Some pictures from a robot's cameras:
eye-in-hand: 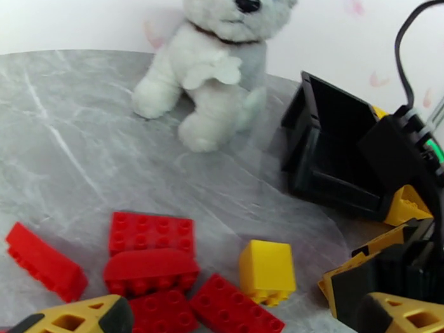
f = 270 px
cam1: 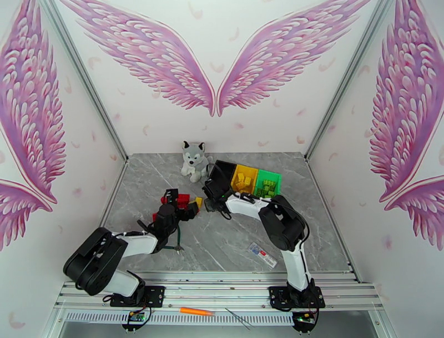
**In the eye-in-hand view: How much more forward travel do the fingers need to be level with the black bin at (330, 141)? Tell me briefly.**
12.3 in in the pointing direction.

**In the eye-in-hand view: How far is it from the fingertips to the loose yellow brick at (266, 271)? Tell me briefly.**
The loose yellow brick at (266, 271) is 3.6 in away.

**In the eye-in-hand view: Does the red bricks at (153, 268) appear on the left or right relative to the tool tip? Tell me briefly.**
Going by the photo, left.

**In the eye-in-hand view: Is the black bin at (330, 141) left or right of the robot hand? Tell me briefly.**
That's right.

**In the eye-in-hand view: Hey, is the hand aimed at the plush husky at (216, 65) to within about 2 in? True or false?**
false

